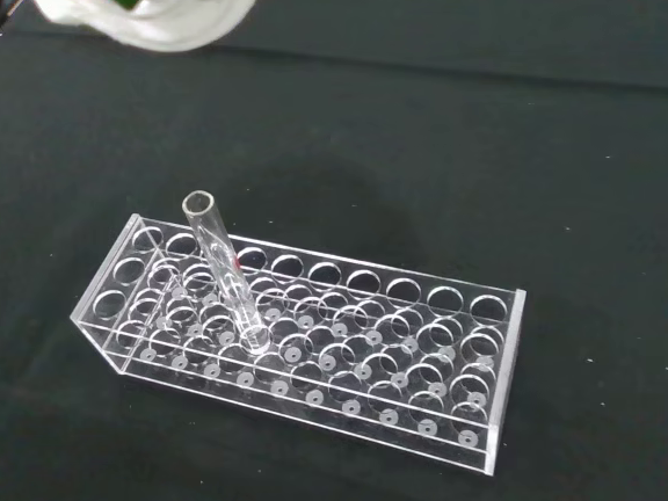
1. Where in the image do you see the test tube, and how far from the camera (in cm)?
column 224, row 270, 39 cm
